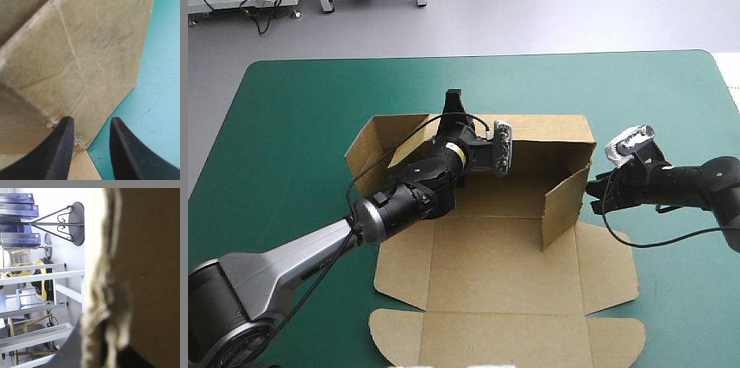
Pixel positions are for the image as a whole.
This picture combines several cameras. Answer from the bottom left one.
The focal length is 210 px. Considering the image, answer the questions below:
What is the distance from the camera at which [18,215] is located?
135.27 inches

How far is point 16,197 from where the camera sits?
3416mm

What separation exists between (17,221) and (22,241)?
346mm

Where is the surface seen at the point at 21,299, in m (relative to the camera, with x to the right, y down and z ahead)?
(-1.566, 0.492, 4.975)

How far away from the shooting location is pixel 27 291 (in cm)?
509.3

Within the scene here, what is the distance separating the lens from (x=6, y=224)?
345.3 centimetres

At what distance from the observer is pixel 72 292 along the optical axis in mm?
3246

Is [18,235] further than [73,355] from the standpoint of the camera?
Yes

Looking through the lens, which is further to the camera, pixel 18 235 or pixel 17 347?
pixel 18 235

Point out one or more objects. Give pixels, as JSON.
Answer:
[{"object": "wooden stool", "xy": [27, 325]}]

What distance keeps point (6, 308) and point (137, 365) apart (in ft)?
16.810

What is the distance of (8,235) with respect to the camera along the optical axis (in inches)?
135.66

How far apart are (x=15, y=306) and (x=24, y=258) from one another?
47.08 inches

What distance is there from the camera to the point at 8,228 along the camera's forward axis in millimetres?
3500

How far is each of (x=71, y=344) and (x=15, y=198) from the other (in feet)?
12.318

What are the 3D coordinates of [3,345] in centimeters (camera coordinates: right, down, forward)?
(-83.8, 65.0, 212.9)

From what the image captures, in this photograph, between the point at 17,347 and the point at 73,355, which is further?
the point at 17,347

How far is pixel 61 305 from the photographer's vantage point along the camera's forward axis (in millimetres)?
3628
